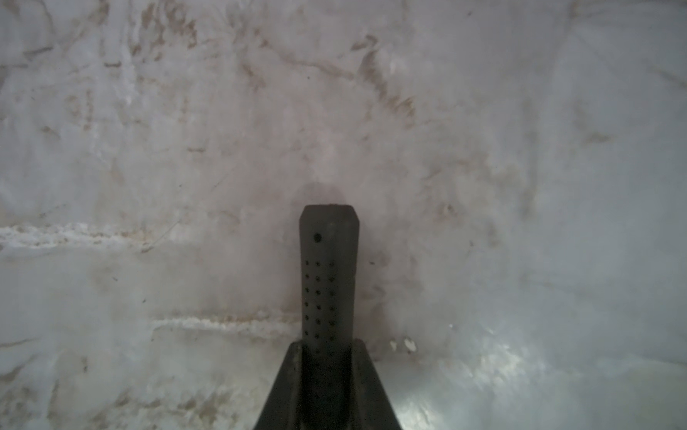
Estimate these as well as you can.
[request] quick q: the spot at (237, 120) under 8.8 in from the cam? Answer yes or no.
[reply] yes
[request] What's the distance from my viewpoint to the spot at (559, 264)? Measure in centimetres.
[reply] Close to 9.4 cm.
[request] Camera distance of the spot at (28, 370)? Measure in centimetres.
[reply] Somewhere near 11.3 cm.
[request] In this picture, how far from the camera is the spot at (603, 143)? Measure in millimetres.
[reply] That's 92 mm.
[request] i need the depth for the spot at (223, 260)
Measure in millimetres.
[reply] The camera is 104 mm from the spot at (223, 260).
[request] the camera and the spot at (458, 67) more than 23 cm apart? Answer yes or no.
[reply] no
